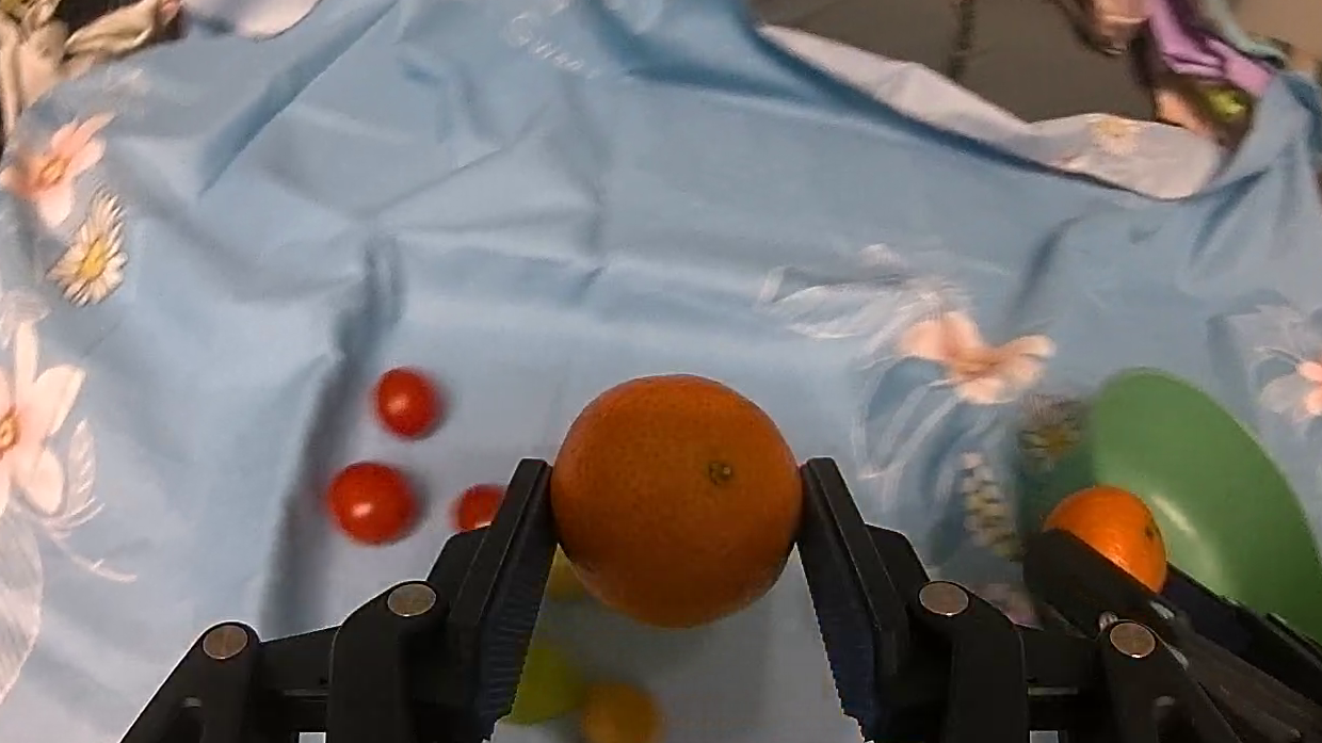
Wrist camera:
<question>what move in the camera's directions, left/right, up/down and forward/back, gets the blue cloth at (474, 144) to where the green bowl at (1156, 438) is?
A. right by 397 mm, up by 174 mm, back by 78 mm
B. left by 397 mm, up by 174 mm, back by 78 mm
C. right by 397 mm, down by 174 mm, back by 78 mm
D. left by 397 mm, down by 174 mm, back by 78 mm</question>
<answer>C</answer>
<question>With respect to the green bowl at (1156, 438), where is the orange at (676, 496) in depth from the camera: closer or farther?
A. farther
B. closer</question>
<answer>B</answer>
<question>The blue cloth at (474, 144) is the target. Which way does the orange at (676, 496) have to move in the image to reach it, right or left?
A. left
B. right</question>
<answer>A</answer>
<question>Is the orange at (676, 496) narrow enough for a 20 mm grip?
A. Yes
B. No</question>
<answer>B</answer>
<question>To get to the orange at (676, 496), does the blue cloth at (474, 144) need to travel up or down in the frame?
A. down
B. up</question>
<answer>A</answer>
